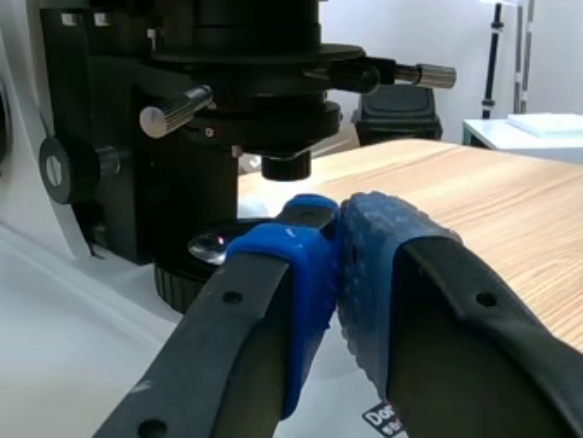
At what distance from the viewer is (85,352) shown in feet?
0.678

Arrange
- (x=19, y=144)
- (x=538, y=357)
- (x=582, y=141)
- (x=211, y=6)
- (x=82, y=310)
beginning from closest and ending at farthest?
(x=538, y=357) → (x=211, y=6) → (x=82, y=310) → (x=19, y=144) → (x=582, y=141)

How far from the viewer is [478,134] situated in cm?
149.9

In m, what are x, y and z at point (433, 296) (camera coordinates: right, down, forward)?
(0.020, 0.011, 0.095)

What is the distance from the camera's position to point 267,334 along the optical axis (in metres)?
0.092

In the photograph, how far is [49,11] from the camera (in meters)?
0.211

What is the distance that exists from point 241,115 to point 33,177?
0.104 m

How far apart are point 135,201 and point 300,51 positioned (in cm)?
8.0

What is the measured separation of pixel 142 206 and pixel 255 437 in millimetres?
145

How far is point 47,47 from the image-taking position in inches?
8.58

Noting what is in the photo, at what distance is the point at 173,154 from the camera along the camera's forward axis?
221mm

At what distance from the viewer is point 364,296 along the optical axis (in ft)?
0.385

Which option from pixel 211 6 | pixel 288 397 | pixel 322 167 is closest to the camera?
pixel 288 397

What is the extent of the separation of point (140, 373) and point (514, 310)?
131 millimetres

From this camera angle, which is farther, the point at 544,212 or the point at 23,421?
the point at 544,212

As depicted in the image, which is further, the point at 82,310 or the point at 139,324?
the point at 82,310

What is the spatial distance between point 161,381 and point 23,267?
205mm

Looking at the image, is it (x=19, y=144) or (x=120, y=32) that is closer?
(x=120, y=32)

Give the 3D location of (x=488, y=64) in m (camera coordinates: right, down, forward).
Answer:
(0.794, -0.621, 2.768)

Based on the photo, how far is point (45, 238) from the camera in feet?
0.834

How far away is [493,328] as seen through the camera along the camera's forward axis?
0.084m

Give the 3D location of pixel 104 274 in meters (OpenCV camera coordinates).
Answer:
(-0.063, 0.019, 0.229)

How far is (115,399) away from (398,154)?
577 millimetres
